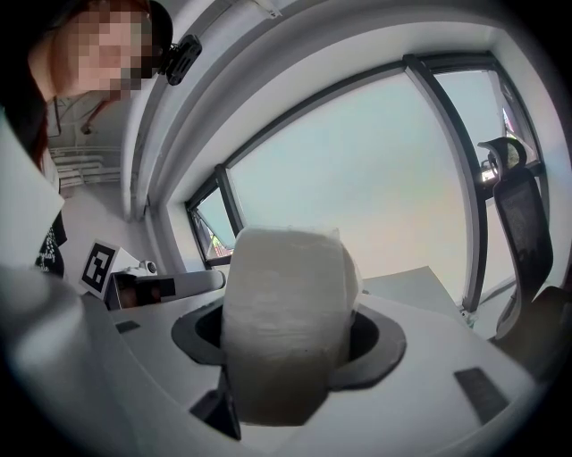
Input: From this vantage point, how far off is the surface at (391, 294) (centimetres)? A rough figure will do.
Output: Seen from the camera, the surface at (391, 294) lies at a depth of 33 centimetres.
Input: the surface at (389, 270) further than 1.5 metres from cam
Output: no
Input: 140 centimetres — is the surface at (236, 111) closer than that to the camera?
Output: yes
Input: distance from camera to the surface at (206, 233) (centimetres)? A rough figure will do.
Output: The camera is separated from the surface at (206, 233) by 170 centimetres.
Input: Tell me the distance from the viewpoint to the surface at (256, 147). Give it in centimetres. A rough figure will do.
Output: The surface at (256, 147) appears at a camera distance of 98 centimetres.
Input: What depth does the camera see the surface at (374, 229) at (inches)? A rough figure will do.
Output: The depth of the surface at (374, 229) is 29 inches.
